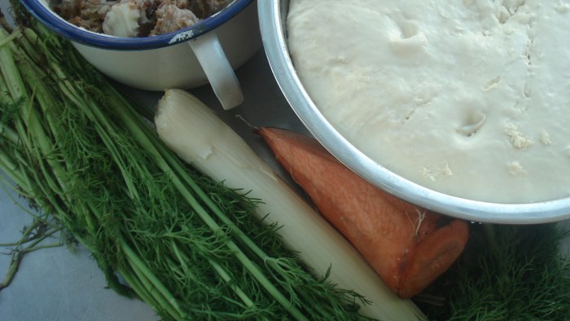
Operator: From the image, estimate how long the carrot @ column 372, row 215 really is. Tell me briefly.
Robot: 117 mm.
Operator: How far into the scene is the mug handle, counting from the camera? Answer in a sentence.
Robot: That's 454 mm.
